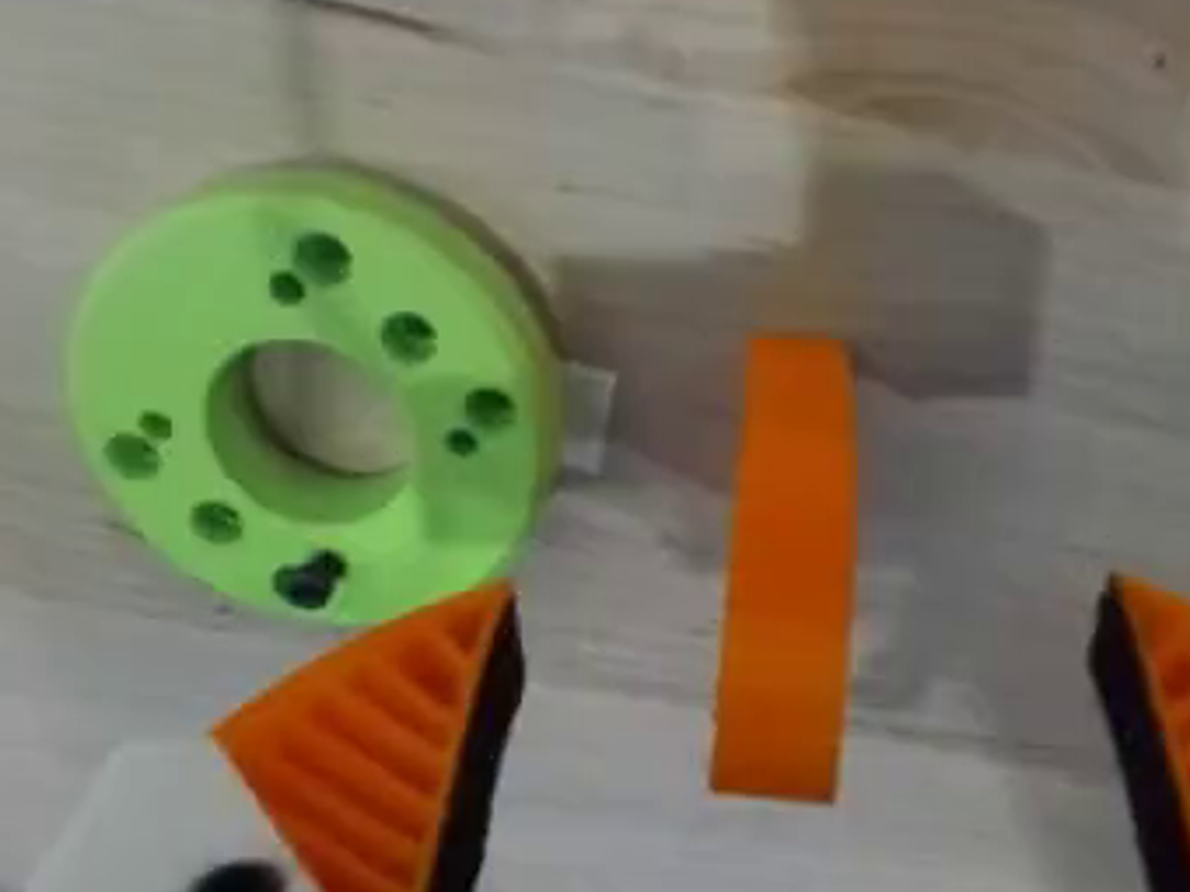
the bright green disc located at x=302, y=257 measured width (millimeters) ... 86
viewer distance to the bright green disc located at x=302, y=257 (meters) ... 0.222
